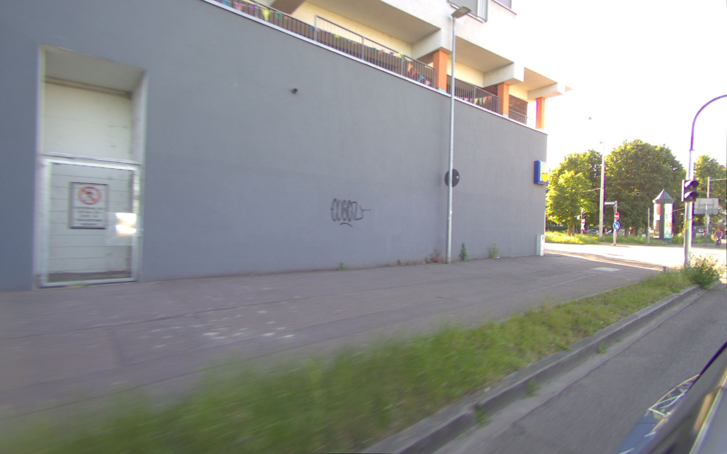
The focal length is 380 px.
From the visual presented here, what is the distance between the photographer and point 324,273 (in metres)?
8.83

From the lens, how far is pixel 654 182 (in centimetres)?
4578

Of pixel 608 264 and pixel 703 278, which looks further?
pixel 608 264

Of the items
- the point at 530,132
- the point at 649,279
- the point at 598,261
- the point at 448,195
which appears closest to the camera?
the point at 649,279

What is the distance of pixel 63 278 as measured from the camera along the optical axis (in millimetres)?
6790

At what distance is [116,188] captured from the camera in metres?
8.37

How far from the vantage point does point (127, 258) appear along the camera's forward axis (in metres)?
8.25

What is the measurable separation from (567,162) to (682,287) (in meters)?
52.3

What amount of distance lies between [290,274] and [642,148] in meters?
56.9

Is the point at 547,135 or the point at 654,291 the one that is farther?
the point at 547,135

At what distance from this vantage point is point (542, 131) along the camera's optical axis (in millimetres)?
17452

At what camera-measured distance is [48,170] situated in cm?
774

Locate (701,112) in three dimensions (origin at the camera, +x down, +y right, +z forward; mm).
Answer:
(-3730, 11998, 13161)

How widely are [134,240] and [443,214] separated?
9181 mm

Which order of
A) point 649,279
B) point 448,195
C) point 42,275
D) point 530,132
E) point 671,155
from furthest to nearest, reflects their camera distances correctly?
point 671,155 → point 530,132 → point 448,195 → point 649,279 → point 42,275

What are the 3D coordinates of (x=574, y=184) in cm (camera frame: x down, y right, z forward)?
(-457, 2650, 4613)

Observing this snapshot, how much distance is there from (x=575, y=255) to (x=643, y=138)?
139 ft

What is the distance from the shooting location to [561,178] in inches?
2194

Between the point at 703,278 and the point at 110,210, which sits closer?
the point at 110,210

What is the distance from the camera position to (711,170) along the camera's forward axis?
67677 millimetres

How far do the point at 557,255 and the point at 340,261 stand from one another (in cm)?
1150

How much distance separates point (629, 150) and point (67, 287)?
58764mm

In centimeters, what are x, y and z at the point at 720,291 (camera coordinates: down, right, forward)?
(157, 863, 896)
